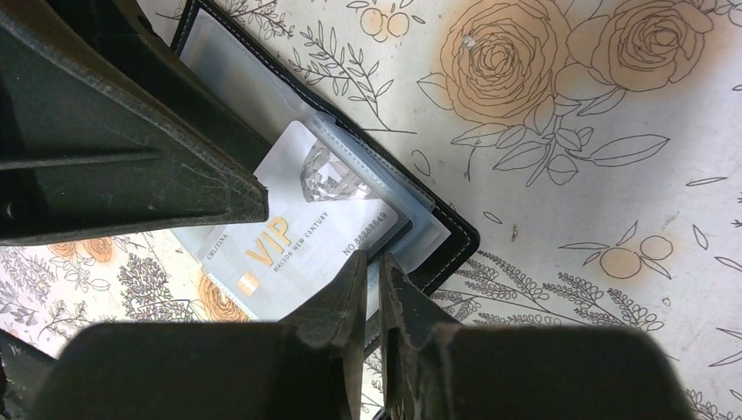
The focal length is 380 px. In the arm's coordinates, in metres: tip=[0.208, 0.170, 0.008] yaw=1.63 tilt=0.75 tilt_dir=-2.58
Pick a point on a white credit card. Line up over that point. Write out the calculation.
White credit card: pixel (271, 260)
Where the gripper would land: (374, 259)
Error right in the image: about -0.046 m
Error up in the image: about -0.006 m
Image right, in the arm's axes = (cos(yaw), sin(yaw)) = (cos(1.63), sin(1.63)) = (-0.059, 0.998)
Image up, in the arm's axes = (-sin(yaw), cos(yaw)) = (-0.998, -0.059)
Move = error right * image right + error up * image up = -0.046 * (-0.059, 0.998) + (-0.006) * (-0.998, -0.059) = (0.009, -0.046) m
New position = tip + move = (0.208, 0.170) + (0.009, -0.046) = (0.217, 0.124) m
Length of the move = sqrt(0.009^2 + (-0.046)^2) = 0.047 m
Lined up to begin with (within 0.02 m)? 0.047 >= 0.02, so no
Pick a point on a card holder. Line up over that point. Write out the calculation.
Card holder: pixel (462, 251)
Where the gripper would land: (374, 259)
Error right in the image: about 0.033 m
Error up in the image: about 0.005 m
Image right, in the arm's axes = (cos(yaw), sin(yaw)) = (cos(1.63), sin(1.63)) = (-0.059, 0.998)
Image up, in the arm's axes = (-sin(yaw), cos(yaw)) = (-0.998, -0.059)
Move = error right * image right + error up * image up = 0.033 * (-0.059, 0.998) + 0.005 * (-0.998, -0.059) = (-0.007, 0.033) m
New position = tip + move = (0.208, 0.170) + (-0.007, 0.033) = (0.201, 0.203) m
Length of the move = sqrt((-0.007)^2 + 0.033^2) = 0.034 m
Lined up to begin with (within 0.02 m)? 0.034 >= 0.02, so no
